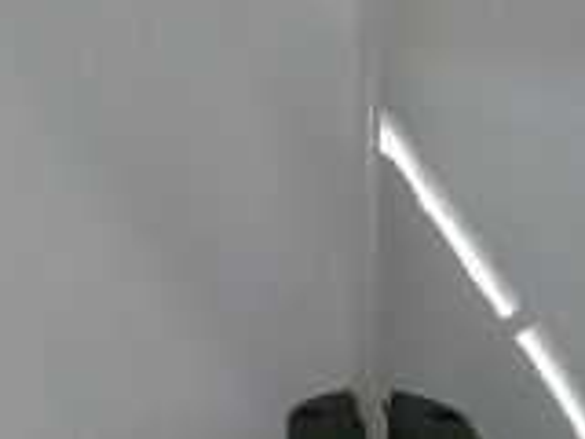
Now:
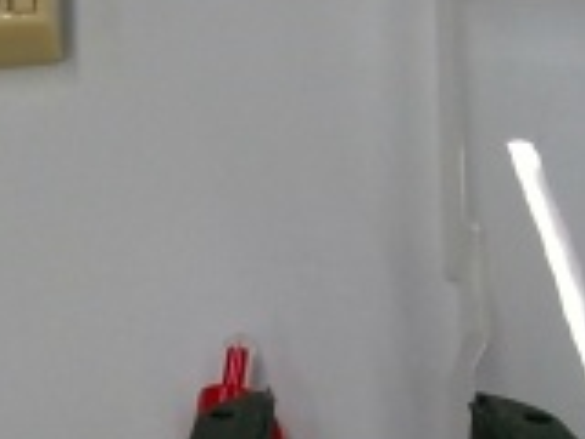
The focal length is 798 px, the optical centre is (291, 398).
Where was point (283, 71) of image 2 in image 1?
out of view
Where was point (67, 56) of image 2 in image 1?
out of view
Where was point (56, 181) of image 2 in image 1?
out of view
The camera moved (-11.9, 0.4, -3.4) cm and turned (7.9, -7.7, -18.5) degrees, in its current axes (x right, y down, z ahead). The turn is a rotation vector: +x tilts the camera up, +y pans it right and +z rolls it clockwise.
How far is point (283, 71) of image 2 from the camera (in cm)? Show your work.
In image 1: out of view, so can't triangulate
Depth by eye ≈ 17.9 cm
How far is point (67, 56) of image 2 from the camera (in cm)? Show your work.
In image 1: out of view, so can't triangulate
Depth by eye ≈ 17.9 cm
